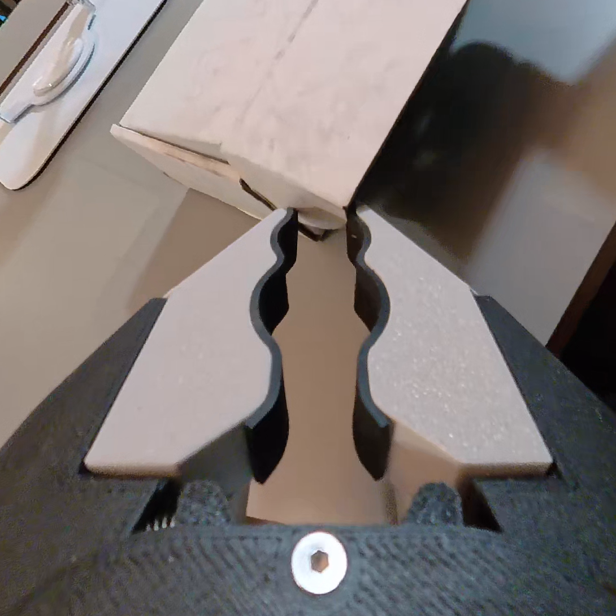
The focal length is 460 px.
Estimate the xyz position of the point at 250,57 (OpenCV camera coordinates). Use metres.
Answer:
(-0.020, -0.092, 0.155)

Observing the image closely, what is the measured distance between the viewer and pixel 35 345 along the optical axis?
0.926 feet

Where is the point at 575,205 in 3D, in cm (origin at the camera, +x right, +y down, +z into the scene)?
(9.1, -3.6, 14.6)

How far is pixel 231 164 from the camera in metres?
0.150

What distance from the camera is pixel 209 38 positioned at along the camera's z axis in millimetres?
182

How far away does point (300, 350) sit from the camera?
0.608 ft

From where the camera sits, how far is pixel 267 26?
15.6 cm

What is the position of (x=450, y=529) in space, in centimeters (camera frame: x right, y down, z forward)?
(1.7, 2.5, 5.6)

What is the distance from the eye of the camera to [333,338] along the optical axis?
179 mm

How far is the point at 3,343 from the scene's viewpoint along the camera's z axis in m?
0.302

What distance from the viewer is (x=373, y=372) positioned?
0.079 metres

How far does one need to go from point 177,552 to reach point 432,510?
3.1cm

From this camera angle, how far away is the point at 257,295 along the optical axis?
9.6cm
